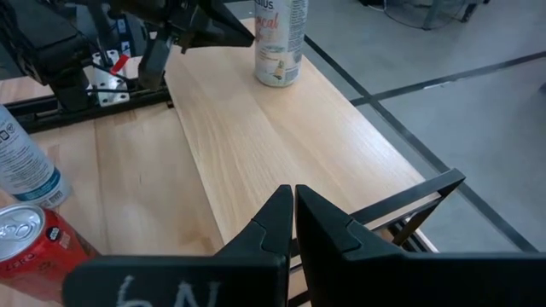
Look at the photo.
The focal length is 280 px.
> Which is farther from the spot the photo was taken from, pixel column 376, row 90 or pixel column 37, row 90?
Pixel column 376, row 90.
> Find the depth of pixel column 191, row 107. Round it.
0.3 metres.
> What's the camera's distance to pixel column 483, row 244? Round it.
1.3 metres.
> What's the range from the camera to pixel column 477, row 234? Round it.
1.3 metres.
> closer to camera: pixel column 478, row 115 or pixel column 72, row 282?
Pixel column 72, row 282.
> Please compute the straight-line distance between pixel column 37, row 90 and pixel column 376, row 90. Round it.
2.0 metres.
> How far is pixel column 477, row 234 to pixel column 72, row 282? Round it.
1.7 metres.
